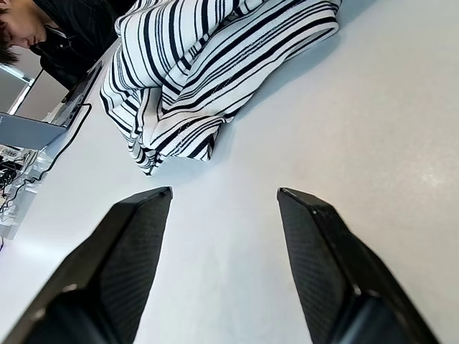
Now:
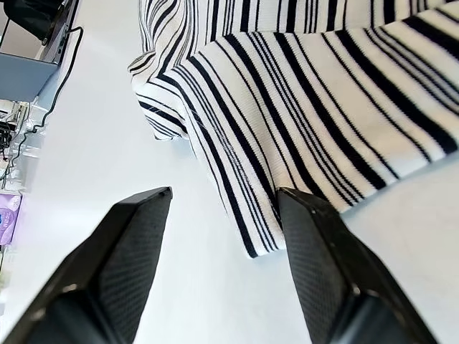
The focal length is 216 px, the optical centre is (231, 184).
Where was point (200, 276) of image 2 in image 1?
out of view
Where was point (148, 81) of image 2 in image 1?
moved
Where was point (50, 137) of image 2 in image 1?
[40, 196]
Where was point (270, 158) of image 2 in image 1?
moved
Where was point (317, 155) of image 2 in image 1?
moved
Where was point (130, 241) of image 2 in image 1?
on the gripper
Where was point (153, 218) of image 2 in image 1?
on the gripper
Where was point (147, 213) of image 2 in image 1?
on the gripper
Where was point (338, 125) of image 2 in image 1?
moved
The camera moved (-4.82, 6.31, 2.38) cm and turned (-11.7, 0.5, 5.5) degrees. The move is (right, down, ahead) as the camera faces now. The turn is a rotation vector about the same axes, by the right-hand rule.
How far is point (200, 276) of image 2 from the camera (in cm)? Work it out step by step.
In image 1: out of view, so can't triangulate
Estimated depth ≈ 12.5 cm
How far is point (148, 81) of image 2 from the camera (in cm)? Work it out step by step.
In image 1: it moved, so can't triangulate
Estimated depth ≈ 15.6 cm
